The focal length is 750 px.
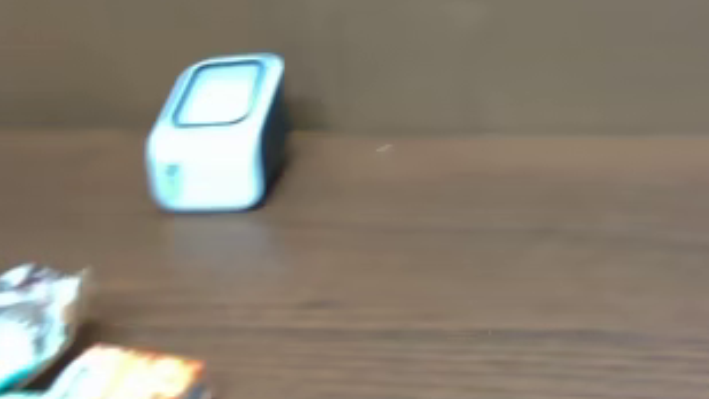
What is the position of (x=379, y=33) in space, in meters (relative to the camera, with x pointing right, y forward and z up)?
(0.022, 0.642, 0.145)

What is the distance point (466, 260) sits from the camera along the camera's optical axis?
1.552 ft

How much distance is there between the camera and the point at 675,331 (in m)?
0.387

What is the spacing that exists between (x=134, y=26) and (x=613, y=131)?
18.55 inches

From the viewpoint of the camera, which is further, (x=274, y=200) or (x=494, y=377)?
(x=274, y=200)

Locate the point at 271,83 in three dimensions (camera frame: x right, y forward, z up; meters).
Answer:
(-0.066, 0.595, 0.094)

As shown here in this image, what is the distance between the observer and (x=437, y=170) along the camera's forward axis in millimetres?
592

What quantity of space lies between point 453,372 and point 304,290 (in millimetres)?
123

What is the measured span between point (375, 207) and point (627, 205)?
176mm

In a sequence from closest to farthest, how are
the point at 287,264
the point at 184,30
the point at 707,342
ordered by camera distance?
the point at 707,342 → the point at 287,264 → the point at 184,30

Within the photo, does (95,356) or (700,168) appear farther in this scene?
(700,168)

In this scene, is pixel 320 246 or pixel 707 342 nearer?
pixel 707 342

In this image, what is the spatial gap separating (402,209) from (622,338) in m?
0.196

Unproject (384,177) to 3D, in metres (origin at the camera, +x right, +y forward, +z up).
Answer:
(0.024, 0.594, 0.018)

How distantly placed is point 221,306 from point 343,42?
0.290 metres

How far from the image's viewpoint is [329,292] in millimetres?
465

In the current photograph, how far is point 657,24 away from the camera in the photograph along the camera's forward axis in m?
0.551

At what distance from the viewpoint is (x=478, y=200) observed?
54.1 centimetres

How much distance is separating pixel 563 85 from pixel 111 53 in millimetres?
462

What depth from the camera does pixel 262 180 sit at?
1.875 ft

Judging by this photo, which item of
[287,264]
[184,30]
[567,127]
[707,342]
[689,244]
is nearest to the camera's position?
[707,342]

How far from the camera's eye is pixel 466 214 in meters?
0.526

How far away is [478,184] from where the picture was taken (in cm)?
56.2
